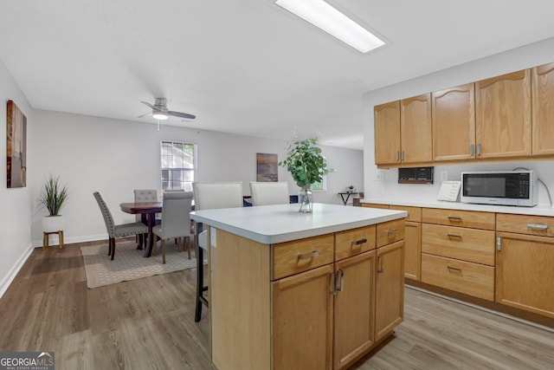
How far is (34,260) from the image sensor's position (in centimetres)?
369

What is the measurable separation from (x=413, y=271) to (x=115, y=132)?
579cm

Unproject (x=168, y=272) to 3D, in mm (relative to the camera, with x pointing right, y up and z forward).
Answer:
(-1382, -1113, 3219)

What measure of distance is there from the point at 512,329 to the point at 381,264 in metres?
1.35

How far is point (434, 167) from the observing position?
296 cm

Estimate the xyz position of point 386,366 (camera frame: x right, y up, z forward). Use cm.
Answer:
(68, -112, 157)

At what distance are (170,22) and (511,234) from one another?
329cm

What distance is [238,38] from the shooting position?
2285 mm

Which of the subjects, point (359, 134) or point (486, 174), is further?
point (359, 134)

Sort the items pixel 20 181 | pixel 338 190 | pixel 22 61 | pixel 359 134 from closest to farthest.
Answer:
pixel 22 61
pixel 20 181
pixel 359 134
pixel 338 190

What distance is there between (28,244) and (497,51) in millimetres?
6755

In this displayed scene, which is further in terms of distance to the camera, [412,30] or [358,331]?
[412,30]

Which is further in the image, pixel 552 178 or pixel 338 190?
pixel 338 190

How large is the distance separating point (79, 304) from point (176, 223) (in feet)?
4.85

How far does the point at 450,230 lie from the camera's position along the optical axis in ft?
7.95

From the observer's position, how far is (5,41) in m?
2.33

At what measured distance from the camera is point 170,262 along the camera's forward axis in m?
3.58

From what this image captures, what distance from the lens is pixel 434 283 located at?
2520 millimetres

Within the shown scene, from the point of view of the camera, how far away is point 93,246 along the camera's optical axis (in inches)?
179

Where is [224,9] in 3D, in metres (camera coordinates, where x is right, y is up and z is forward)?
(-0.39, 1.31, 1.89)

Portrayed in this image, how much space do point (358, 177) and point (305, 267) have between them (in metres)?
10.2

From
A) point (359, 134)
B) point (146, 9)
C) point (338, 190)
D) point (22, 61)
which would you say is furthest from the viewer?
point (338, 190)

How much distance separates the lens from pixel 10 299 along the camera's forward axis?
8.05ft
